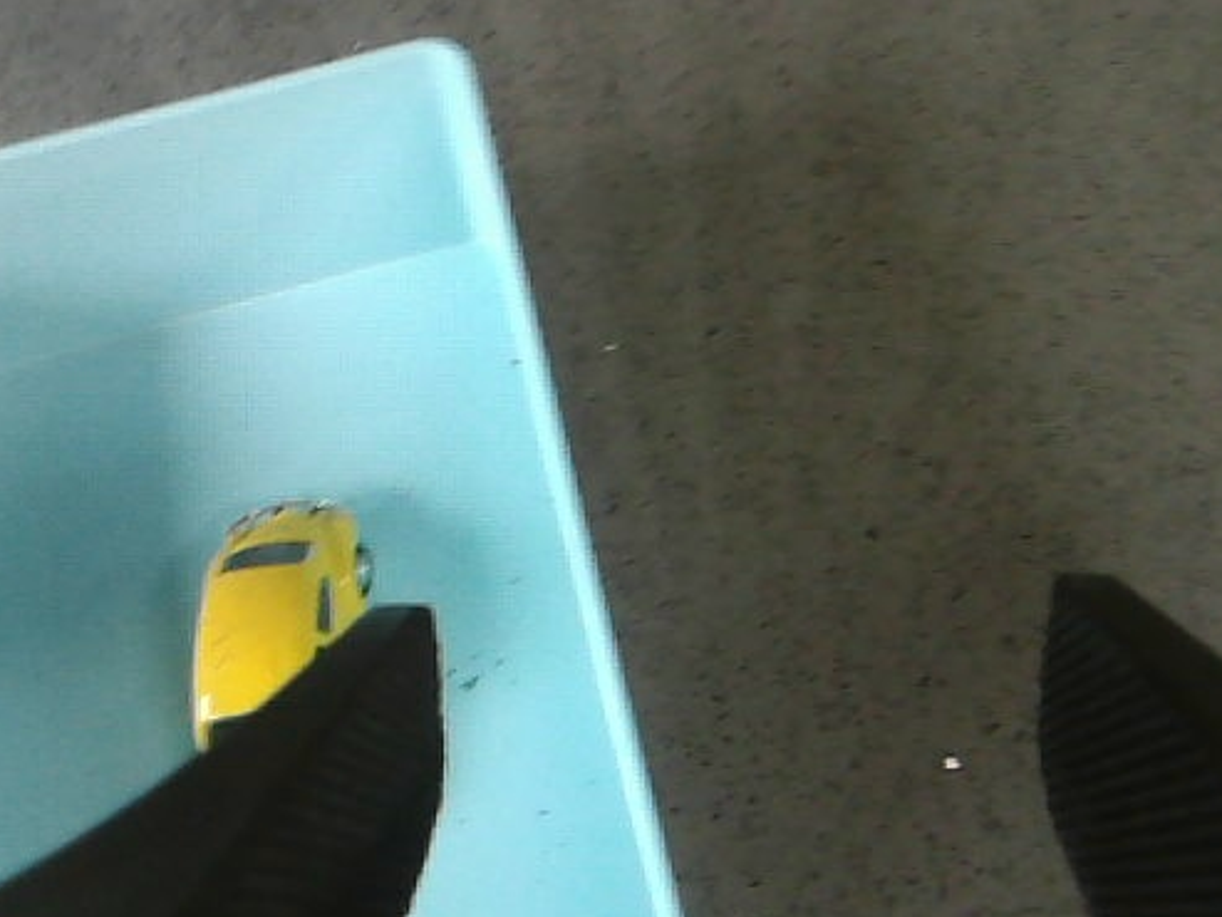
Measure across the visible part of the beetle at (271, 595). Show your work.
Physical size ~ 6.5 cm
Endpoints: (193, 667), (356, 518)
Apparent size = sqrt((356 - 193)**2 + (667 - 518)**2) = 221 px
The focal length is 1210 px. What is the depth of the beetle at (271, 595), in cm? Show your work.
Distance = focal length * physical size / apparent size = 1210 * 6.5 / 221 = 35.6 cm
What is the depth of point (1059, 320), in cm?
45.1
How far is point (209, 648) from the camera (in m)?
0.36
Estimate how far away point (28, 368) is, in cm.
42.9
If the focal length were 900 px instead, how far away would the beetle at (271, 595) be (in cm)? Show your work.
Distance = focal length * physical size / apparent size = 900 * 6.5 / 221 = 26.5 cm
